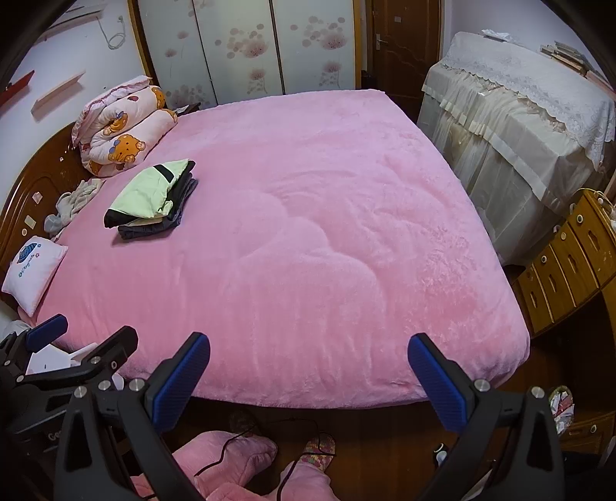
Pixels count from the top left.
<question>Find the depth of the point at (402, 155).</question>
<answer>743 millimetres.</answer>
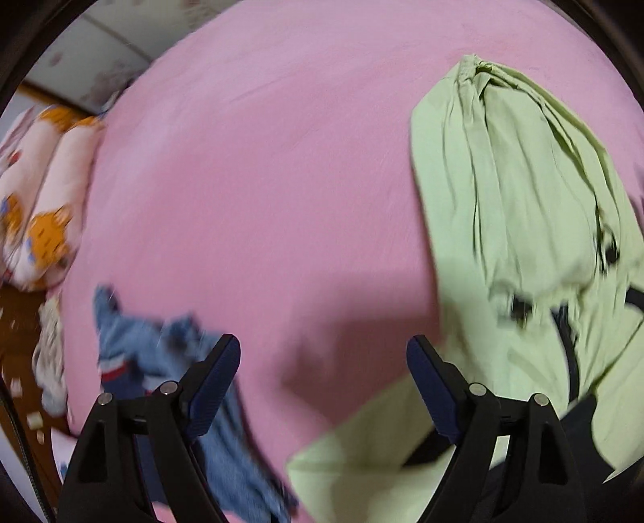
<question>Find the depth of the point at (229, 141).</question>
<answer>220 millimetres.</answer>
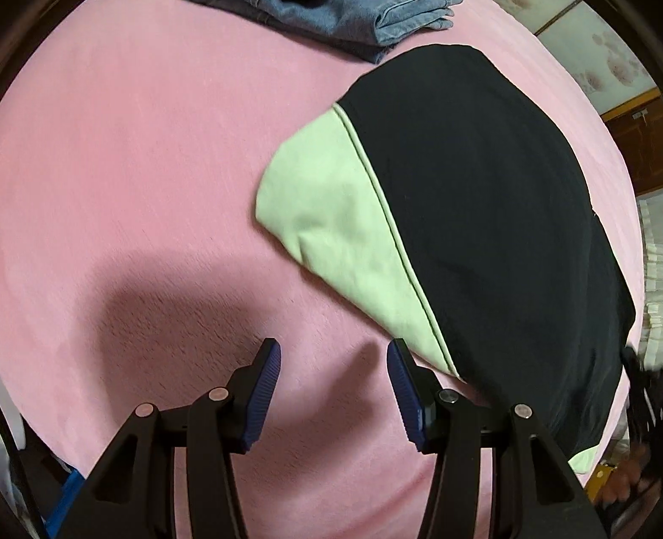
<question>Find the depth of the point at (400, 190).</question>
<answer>138 millimetres.</answer>
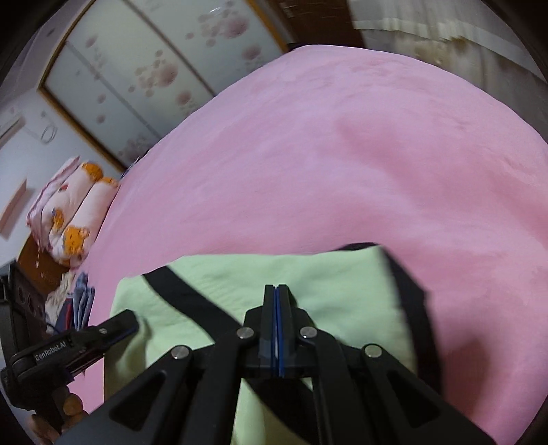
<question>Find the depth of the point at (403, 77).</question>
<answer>215 millimetres.</answer>
